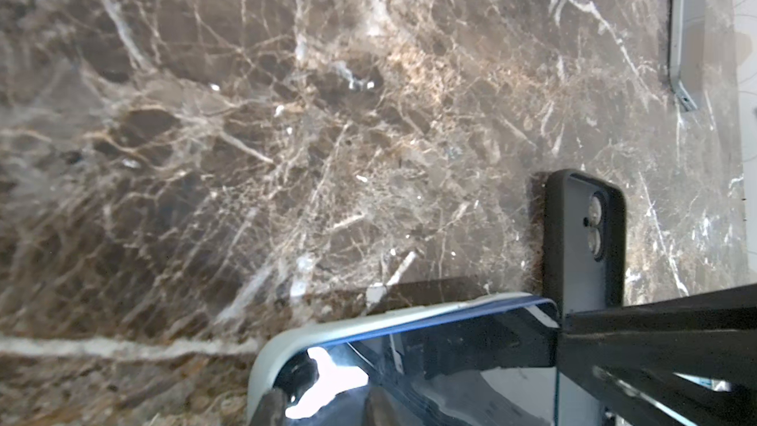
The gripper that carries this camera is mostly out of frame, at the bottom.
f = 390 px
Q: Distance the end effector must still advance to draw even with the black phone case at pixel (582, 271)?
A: Still 0.118 m.
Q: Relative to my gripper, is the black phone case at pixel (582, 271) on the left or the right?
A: Should be right.
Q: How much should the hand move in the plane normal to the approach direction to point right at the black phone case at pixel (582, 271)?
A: Move the gripper 0.152 m to the right and 0.051 m down.
